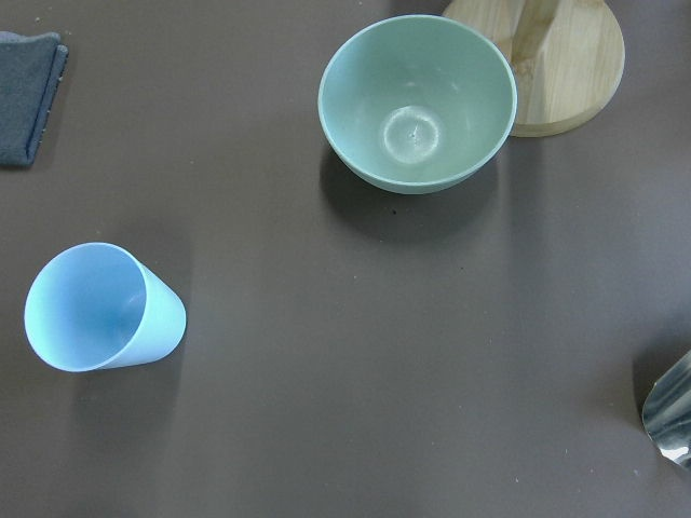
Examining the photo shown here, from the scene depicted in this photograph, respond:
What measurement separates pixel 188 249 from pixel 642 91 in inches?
14.72

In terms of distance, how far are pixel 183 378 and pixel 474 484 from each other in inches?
8.34

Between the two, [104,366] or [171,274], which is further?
[171,274]

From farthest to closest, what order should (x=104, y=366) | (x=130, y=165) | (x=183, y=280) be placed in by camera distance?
(x=130, y=165), (x=183, y=280), (x=104, y=366)

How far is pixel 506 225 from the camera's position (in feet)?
1.21

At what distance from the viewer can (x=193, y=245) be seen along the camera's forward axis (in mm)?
385

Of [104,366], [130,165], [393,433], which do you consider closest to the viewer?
[104,366]

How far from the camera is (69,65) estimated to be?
1.453 feet

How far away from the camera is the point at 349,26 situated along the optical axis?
0.43 m

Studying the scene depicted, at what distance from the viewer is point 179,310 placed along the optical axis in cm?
35.8

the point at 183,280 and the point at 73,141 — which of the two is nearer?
the point at 183,280

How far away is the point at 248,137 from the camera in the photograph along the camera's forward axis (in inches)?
16.02

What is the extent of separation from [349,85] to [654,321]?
0.27 m

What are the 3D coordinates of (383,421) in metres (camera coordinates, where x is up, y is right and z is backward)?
(-0.111, 0.025, -0.338)

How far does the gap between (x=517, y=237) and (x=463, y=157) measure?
0.233 ft

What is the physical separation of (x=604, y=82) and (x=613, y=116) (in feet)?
0.09

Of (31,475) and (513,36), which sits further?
(513,36)

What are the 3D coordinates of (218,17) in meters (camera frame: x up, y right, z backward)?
(0.213, -0.114, -0.442)

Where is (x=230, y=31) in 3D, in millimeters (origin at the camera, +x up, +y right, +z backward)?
(198, -102, -437)

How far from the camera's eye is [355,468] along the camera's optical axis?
1.088ft

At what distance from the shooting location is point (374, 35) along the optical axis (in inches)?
14.17

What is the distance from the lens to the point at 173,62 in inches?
17.07

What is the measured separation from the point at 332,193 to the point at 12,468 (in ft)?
0.99
